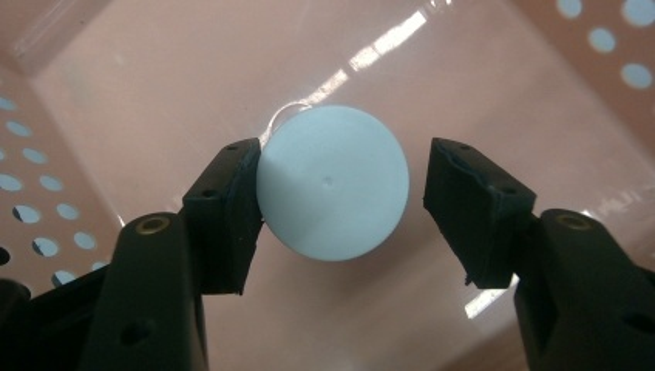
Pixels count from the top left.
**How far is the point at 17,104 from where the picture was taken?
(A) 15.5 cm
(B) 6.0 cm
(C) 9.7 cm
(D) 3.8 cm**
(A) 15.5 cm

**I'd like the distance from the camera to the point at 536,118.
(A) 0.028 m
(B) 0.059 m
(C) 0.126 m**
(C) 0.126 m

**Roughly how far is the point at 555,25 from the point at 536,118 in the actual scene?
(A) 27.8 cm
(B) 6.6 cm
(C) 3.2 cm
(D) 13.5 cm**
(C) 3.2 cm

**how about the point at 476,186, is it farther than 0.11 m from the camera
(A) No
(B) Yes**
(A) No

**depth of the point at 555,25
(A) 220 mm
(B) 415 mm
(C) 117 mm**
(C) 117 mm

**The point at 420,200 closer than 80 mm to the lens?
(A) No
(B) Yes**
(A) No

